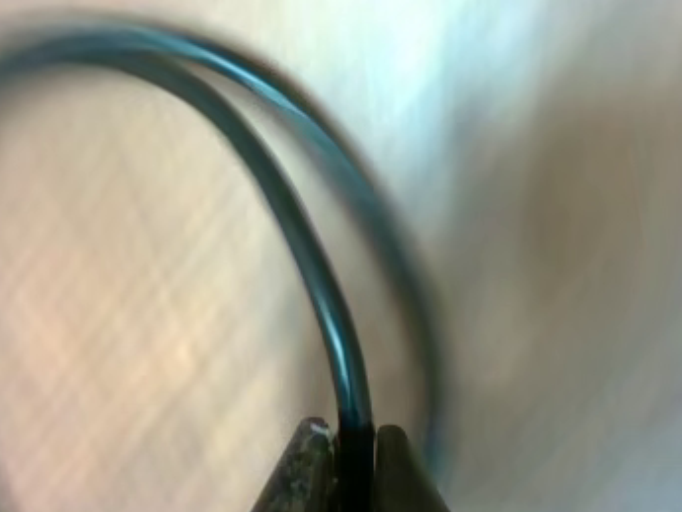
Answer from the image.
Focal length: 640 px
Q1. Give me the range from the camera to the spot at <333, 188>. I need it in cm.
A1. Close to 11.7 cm.

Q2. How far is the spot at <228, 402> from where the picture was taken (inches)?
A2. Estimated at 5.2 in.

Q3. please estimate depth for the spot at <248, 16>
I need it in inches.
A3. The depth is 4.5 in.

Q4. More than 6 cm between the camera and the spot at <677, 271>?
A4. Yes.

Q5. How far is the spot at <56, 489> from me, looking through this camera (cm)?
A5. Around 15.1 cm.

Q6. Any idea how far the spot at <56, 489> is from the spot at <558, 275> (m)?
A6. Around 0.121 m.

